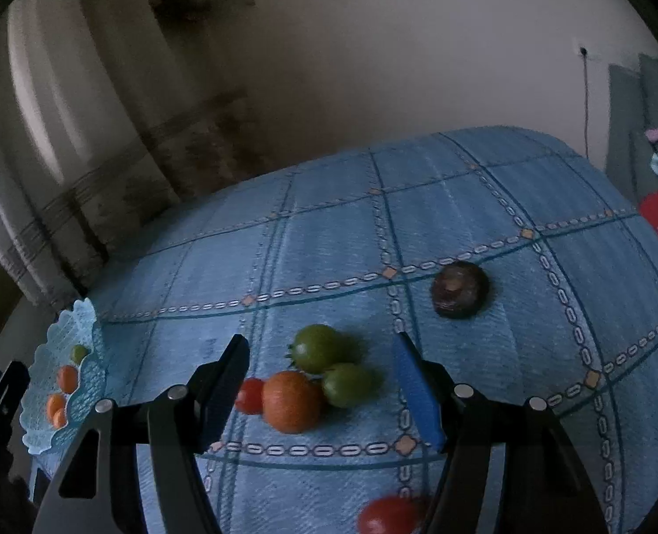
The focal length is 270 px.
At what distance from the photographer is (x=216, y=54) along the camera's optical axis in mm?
753

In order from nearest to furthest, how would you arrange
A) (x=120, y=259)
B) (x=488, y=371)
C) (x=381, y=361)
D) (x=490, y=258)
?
(x=488, y=371) → (x=381, y=361) → (x=490, y=258) → (x=120, y=259)

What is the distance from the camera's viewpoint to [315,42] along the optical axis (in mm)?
739

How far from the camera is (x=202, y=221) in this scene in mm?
385

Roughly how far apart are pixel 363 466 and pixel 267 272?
0.189 m

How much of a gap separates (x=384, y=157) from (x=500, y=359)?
1.042ft

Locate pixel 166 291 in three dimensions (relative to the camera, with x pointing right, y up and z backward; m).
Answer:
(-0.194, -0.030, -0.281)

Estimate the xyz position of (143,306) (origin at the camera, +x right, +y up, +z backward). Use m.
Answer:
(-0.227, -0.049, -0.275)

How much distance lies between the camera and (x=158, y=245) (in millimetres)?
378

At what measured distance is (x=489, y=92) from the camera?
0.768 metres

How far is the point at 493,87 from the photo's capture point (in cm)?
74.7

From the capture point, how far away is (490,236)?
0.655 feet

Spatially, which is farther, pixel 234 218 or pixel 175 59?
pixel 175 59

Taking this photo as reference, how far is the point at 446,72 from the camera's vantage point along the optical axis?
2.479 ft

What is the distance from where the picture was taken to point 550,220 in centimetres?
18.2

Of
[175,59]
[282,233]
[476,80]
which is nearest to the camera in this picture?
[282,233]

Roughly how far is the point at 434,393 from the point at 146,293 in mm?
346

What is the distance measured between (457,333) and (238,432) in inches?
6.34

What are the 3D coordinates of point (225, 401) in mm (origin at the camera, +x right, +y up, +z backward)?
(-36, -47, -81)

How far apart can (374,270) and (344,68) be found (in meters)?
0.943

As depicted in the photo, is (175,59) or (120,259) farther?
(175,59)

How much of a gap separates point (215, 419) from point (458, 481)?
0.237ft

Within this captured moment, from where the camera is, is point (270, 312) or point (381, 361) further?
point (270, 312)
